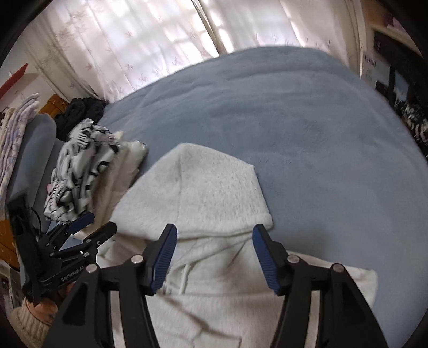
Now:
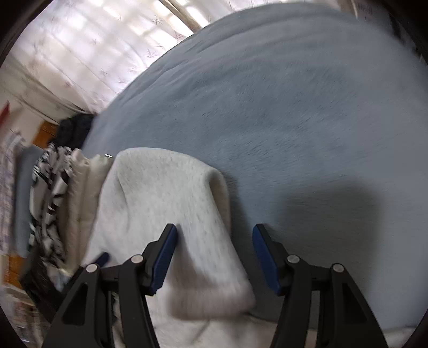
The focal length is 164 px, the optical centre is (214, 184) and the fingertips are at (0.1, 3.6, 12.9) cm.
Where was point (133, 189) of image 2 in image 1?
[189, 169]
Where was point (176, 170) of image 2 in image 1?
[229, 163]
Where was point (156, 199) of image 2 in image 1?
[210, 177]
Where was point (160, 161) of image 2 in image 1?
[217, 156]
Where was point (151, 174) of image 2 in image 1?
[208, 162]
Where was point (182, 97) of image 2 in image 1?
[218, 116]
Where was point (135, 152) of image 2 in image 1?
[196, 146]
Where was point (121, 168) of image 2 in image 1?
[184, 153]
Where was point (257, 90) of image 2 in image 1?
[272, 127]
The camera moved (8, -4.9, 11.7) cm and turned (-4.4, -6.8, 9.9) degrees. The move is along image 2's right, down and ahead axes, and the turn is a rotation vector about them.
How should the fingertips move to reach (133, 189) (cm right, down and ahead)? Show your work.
In image 1: (189, 169)
Lens distortion: too large to triangulate
Estimated depth: about 17.8 cm
Right of the camera: about -9.5 cm
Down from the camera: about 0.6 cm
Offset = (right, down, depth) - fingertips = (-9.5, 0.6, 17.8) - (0.1, 3.6, 12.9) = (-9.6, -3.0, 4.9) cm
If I closed now, would that point be between the fingertips? no
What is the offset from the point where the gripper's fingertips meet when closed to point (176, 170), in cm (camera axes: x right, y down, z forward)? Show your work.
In image 1: (229, 163)
Lens distortion: small
Without the rotation = (229, 163) rotated by (4.4, 6.8, -9.9) degrees = (244, 146)
Parallax in x = 244 - 176 = 68 px
Pixels from centre = 244 - 214 = 30 px
Depth = (focal length * move right - pixels from centre * move ahead) / parallax = (164 * 8 - 30 * 11.7) / 68 = (1312 - 351) / 68 = 961 / 68 = 14.1 cm
Right of the camera = (x - centre x) * depth / focal length = (176 - 214) * 14.1 / 164 = -3.3 cm
Down from the camera = (y - centre y) * depth / focal length = (170 - 184) * 14.1 / 164 = -1.2 cm
Offset = (right, down, depth) - fingertips = (-3.3, -1.2, 14.1) - (0.1, 3.6, 12.9) = (-3.4, -4.8, 1.2) cm
If I closed now, would that point be between the fingertips? no
